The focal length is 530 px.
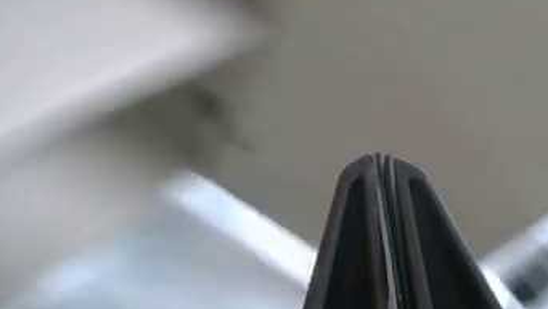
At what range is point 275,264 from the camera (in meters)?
0.92

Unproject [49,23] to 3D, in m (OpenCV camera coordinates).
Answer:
(-0.180, -0.105, 0.465)

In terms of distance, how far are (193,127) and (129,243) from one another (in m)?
0.20

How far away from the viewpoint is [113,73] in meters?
0.47

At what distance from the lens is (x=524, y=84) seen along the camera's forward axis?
0.50 meters

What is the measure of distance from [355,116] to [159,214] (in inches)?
15.19

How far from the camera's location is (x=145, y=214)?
0.84m

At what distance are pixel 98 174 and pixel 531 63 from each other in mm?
548

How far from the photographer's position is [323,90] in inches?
24.48

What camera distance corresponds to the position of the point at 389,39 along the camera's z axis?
543 mm

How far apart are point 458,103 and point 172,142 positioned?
0.43 m

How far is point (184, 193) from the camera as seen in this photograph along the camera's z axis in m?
0.90

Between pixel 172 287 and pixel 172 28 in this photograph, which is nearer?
pixel 172 28

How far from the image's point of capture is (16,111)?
41.1cm

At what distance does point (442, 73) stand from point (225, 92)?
0.28 metres

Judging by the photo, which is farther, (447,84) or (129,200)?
(129,200)

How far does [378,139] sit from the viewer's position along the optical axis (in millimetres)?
621

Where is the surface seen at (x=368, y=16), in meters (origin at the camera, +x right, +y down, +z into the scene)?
(0.097, -0.139, 0.540)

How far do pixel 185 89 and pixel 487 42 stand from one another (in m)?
0.40

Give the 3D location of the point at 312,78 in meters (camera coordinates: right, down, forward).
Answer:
(0.046, -0.088, 0.619)

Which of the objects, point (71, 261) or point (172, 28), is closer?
point (172, 28)
